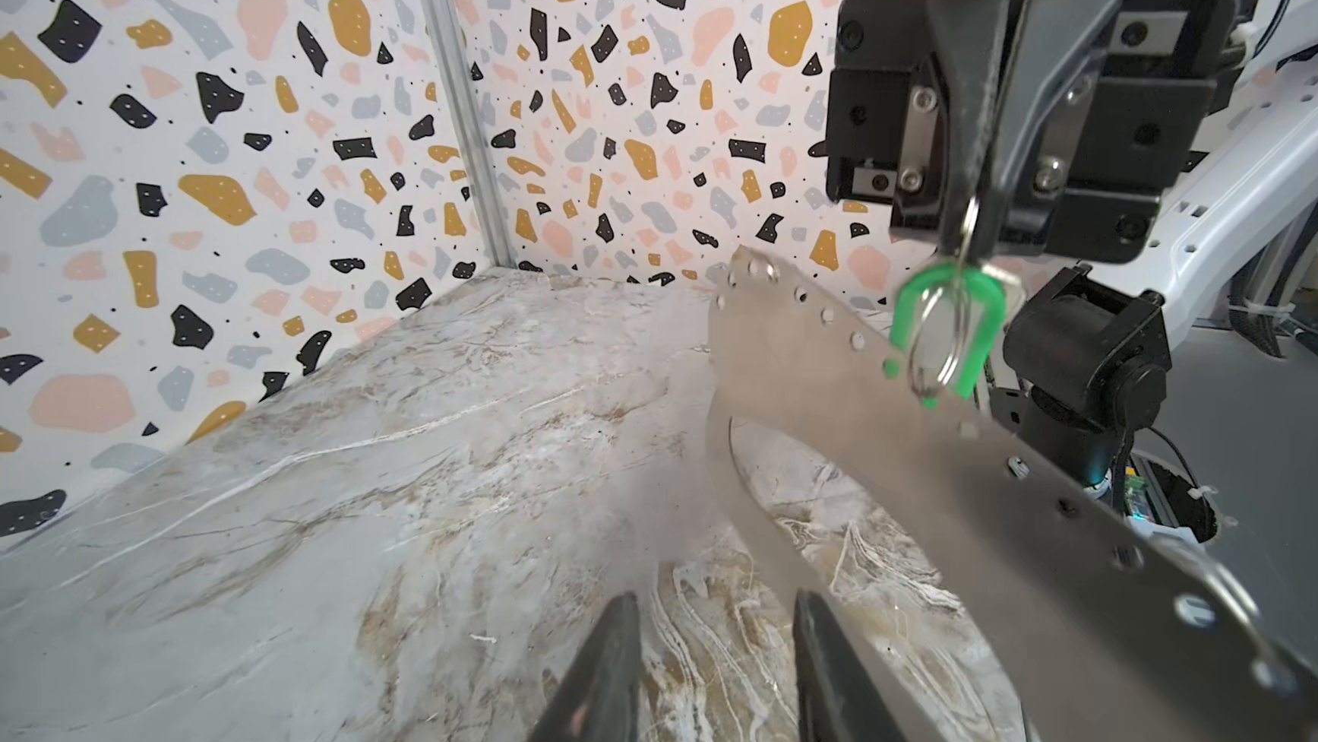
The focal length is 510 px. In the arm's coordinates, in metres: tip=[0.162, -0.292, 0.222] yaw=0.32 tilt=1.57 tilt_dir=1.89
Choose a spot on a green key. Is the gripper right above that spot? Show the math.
Green key: pixel (905, 314)
Where the gripper would land: below the image
Error right in the image ≈ 0.040 m
Error up in the image ≈ 0.035 m
Image right, in the arm's axes = (cos(yaw), sin(yaw)) = (cos(0.32), sin(0.32)) = (0.949, 0.315)
Image up, in the arm's axes = (-sin(yaw), cos(yaw)) = (-0.315, 0.949)
Move = error right × image right + error up × image up = 0.040 × (0.949, 0.315) + 0.035 × (-0.315, 0.949) = (0.027, 0.046) m
New position = tip + move = (0.162, -0.292) + (0.027, 0.046) = (0.189, -0.246) m
Distance to move = √(0.027² + 0.046²) = 0.053 m
Lined up (within 0.02 m)? 0.053 ≥ 0.02, so no
